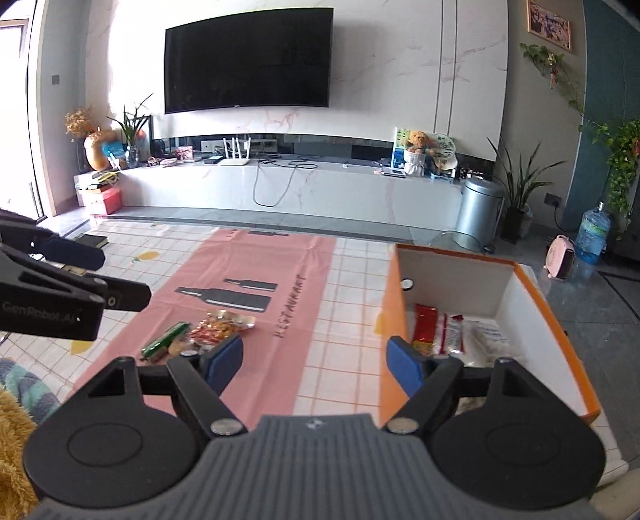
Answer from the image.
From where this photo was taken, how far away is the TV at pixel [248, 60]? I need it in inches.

Roughly 60.9 inches.

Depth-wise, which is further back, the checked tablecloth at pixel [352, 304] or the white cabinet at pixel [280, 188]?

The white cabinet, I'd say.

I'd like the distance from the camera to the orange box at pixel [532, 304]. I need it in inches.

It's 13.4 inches away.

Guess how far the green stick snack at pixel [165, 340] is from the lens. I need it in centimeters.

Estimated at 36.7 centimeters.

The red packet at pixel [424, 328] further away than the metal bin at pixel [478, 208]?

no

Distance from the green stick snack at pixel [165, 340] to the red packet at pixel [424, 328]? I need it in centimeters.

It comes to 37.0 centimeters.

